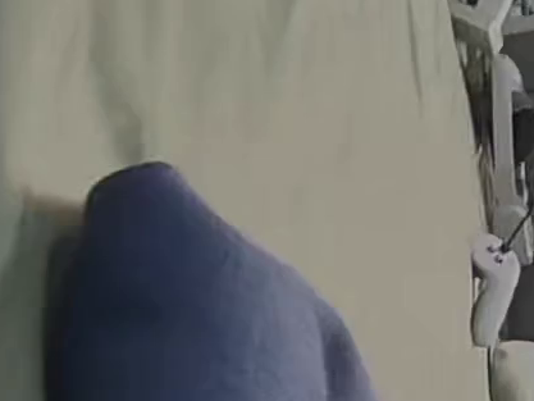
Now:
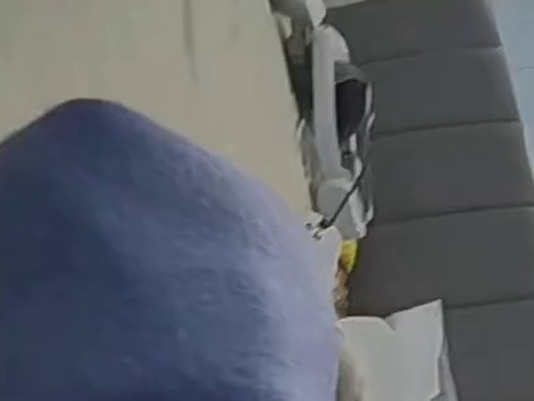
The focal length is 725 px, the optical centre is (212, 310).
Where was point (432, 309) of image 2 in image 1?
out of view
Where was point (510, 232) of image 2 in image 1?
out of view
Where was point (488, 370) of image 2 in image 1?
out of view
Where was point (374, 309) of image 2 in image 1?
out of view
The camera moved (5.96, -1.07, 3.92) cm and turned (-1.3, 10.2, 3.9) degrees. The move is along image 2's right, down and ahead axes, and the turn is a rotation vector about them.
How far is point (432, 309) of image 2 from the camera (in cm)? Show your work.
Match in image 1: out of view, so can't triangulate
Depth ~ 101.9 cm
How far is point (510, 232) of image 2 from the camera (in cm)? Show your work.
Match in image 1: out of view, so can't triangulate
Depth ~ 106.3 cm
